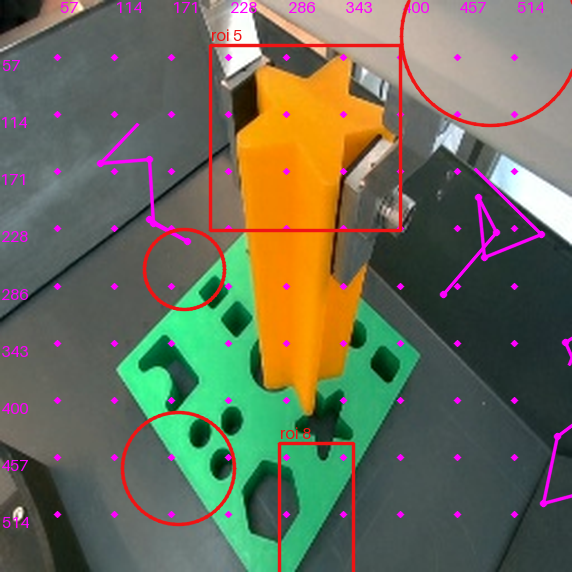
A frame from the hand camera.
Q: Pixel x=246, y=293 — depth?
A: 40.3 centimetres
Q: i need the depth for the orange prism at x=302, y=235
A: 13.2 centimetres
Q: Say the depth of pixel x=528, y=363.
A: 35.9 centimetres
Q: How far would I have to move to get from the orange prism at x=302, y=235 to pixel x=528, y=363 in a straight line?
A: 34.6 centimetres
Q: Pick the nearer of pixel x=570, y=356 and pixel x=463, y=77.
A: Pixel x=463, y=77
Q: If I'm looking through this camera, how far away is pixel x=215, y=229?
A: 50.8 centimetres
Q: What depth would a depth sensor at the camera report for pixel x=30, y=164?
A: 45.3 centimetres
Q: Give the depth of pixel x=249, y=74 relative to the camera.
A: 13.0 centimetres
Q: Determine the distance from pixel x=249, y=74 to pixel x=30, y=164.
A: 45.6 centimetres
